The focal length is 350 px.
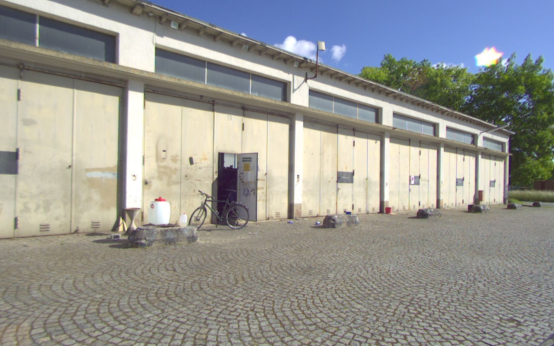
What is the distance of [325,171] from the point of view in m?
14.0

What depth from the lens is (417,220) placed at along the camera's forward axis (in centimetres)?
1355

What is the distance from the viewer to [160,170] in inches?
370

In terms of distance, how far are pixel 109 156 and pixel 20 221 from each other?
7.65 ft

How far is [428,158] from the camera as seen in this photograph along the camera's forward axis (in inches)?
785

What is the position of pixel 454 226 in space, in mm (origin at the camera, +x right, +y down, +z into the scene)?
(5840, 1702, 11876)

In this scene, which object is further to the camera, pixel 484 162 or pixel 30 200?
pixel 484 162

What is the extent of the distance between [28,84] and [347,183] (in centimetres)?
1155

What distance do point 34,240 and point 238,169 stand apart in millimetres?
5763

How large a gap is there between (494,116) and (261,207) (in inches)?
1071

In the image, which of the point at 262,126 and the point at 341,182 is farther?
the point at 341,182

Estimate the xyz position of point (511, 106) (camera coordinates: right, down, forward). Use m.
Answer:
(19.38, -5.28, 30.35)

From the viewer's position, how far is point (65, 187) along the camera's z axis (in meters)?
7.85

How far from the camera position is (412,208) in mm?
18701

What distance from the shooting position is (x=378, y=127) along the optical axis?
16335 millimetres

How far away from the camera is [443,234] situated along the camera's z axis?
32.8ft

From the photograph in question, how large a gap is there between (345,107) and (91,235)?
13.9 meters

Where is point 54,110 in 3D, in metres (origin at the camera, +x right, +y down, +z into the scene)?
(-5.05, -1.36, 7.73)

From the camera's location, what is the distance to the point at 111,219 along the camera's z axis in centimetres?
850

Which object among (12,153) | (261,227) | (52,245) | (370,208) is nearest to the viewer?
(52,245)

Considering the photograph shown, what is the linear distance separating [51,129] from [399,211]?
593 inches

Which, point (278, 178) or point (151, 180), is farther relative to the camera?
point (278, 178)

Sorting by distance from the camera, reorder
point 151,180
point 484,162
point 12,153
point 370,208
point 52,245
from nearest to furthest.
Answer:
point 52,245, point 12,153, point 151,180, point 370,208, point 484,162
